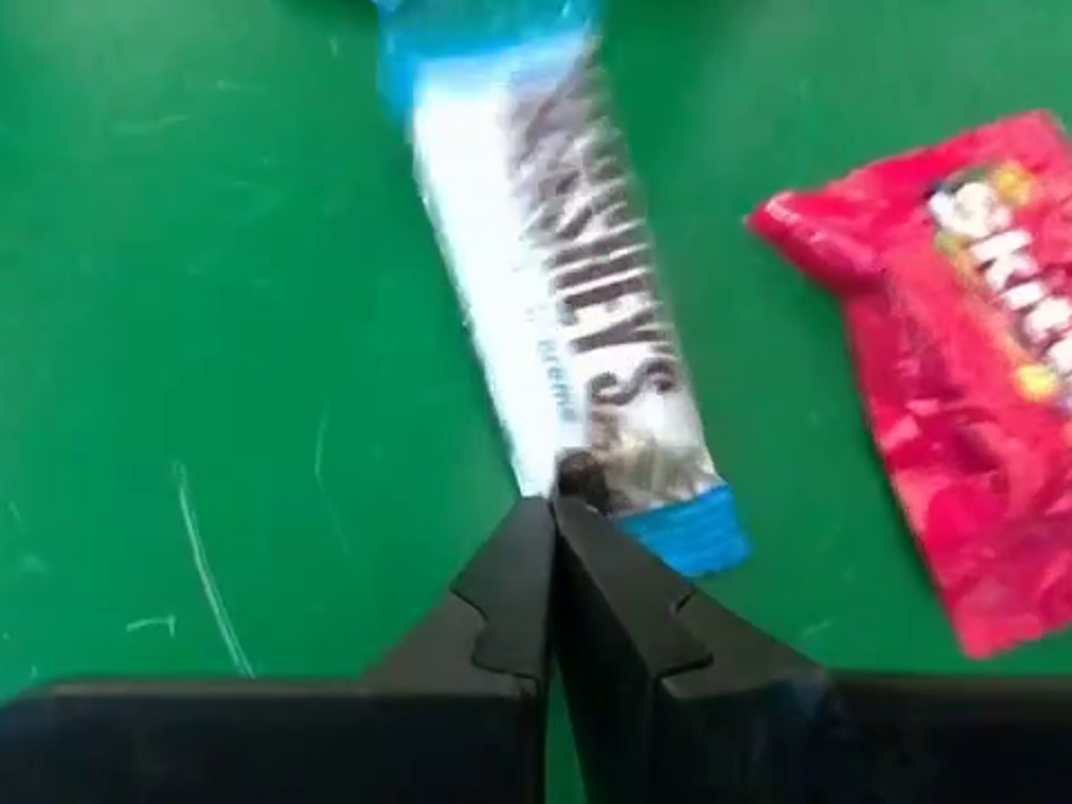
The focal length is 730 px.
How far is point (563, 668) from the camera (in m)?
0.093
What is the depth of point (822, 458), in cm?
11.3
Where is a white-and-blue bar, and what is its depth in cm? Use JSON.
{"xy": [557, 302], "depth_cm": 10.4}
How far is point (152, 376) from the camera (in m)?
0.111
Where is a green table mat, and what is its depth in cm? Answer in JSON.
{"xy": [108, 336], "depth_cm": 11.2}
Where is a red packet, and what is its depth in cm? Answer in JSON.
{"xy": [1032, 369], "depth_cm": 11.2}
